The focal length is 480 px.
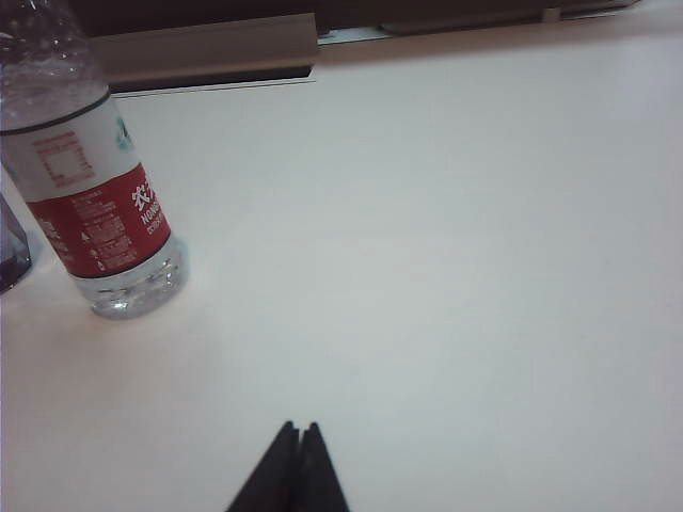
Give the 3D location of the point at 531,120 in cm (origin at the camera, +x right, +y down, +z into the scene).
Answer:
(17.1, -12.5, 45.3)

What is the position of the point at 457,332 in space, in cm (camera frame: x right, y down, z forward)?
(6.0, 4.2, 26.4)

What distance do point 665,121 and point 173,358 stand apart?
0.435 metres

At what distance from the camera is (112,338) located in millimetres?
295

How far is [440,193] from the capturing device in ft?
1.230

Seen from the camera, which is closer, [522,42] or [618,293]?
[618,293]

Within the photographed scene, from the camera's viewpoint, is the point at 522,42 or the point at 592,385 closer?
the point at 592,385

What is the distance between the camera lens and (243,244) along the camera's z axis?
354mm

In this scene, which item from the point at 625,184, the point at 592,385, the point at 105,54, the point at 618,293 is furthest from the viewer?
the point at 105,54

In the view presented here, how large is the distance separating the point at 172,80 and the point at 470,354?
2.046ft

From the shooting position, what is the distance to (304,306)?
29.4 centimetres

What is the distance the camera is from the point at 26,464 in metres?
0.233

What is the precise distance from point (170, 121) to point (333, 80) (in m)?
0.203

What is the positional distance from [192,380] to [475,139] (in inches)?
12.45

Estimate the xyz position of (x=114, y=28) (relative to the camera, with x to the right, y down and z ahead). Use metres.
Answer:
(-0.343, -0.333, 0.718)

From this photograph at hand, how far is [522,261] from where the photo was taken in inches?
11.89

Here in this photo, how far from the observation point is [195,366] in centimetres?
26.8

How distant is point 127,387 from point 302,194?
0.200 m

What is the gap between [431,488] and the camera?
0.200m

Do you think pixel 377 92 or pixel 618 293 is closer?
pixel 618 293

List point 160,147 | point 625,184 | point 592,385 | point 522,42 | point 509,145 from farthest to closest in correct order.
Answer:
point 522,42, point 160,147, point 509,145, point 625,184, point 592,385

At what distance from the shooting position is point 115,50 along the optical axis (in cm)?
72.3

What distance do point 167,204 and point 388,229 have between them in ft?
0.649
